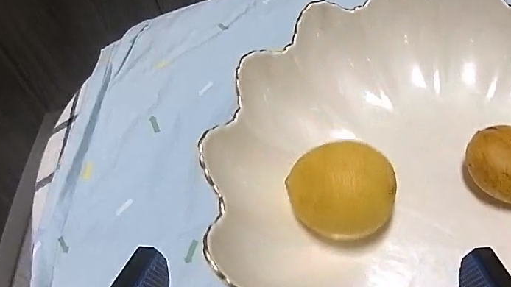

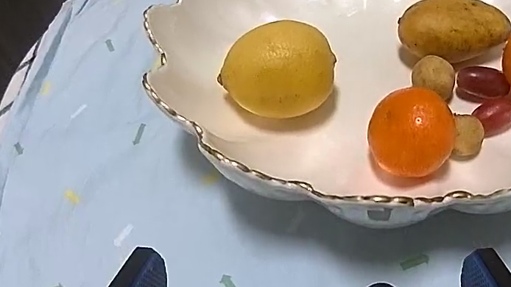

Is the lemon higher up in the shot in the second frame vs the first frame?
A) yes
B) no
A
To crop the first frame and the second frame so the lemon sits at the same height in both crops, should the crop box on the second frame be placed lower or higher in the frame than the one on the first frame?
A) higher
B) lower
A
